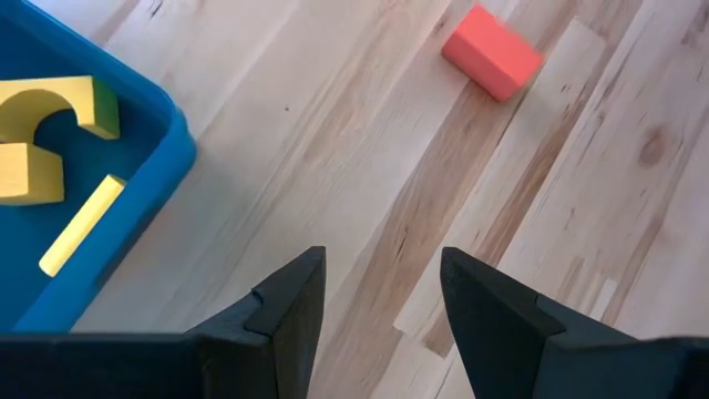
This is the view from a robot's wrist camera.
To land on the yellow block @ <30, 166>, should the red-orange block @ <485, 49> move up or down on screen?
down

in this photo, which way does the yellow block @ <30, 166> have to slide to end up at the red-orange block @ <485, 49>: right or left?
right

